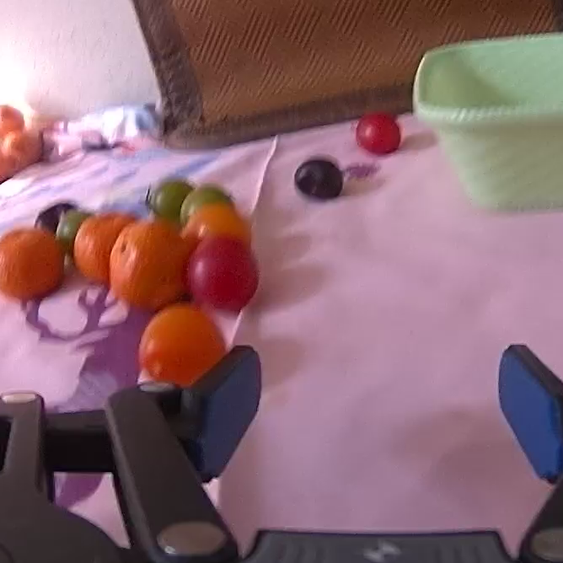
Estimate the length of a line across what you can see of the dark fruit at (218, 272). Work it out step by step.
Real span ≈ 2.8 cm
Opposite edges: (188, 262), (257, 285)
Span in pixels = √((257 - 188)² + (285 - 262)²) = 73 px
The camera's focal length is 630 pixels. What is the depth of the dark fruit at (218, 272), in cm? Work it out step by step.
Depth = focal length · real span / span in pixels = 630 · 2.8 / 73 = 24.2 cm
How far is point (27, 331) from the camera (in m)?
0.247
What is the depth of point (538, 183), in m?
0.266
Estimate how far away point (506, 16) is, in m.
0.508
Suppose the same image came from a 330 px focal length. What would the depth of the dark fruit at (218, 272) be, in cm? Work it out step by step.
Depth = focal length · real span / span in pixels = 330 · 2.8 / 73 = 12.7 cm
